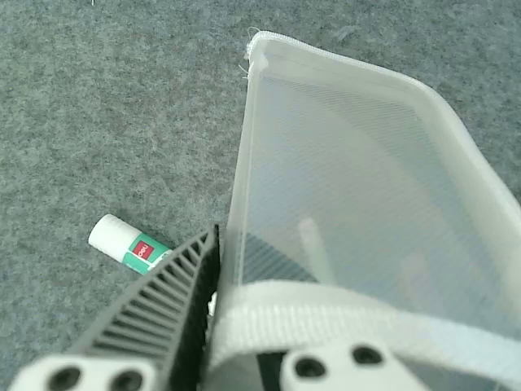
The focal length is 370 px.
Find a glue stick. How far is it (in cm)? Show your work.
Position in the image: (124, 241)
Opposite edges: (119, 261), (138, 229)
Apparent size = sqrt((138 - 119)^2 + (261 - 229)^2) = 37 px
Physical size ≈ 1.9 cm
Distance from the camera = focal length * physical size / apparent size = 370 * 1.9 / 37 = 19.0 cm
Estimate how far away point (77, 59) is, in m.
0.232
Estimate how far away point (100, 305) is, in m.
0.202
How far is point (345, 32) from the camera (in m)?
0.259
